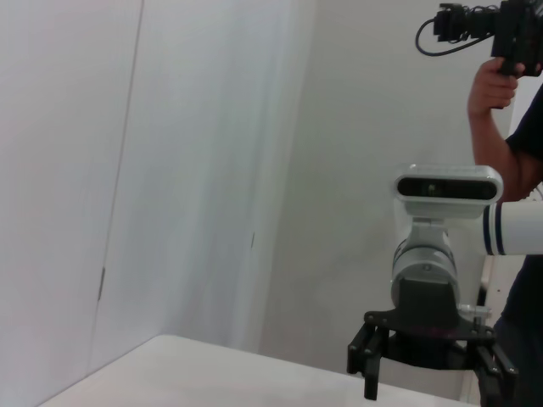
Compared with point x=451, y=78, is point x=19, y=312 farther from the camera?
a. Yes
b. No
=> b
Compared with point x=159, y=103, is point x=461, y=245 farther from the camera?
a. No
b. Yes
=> b
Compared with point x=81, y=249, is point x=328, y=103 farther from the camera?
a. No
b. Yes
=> b
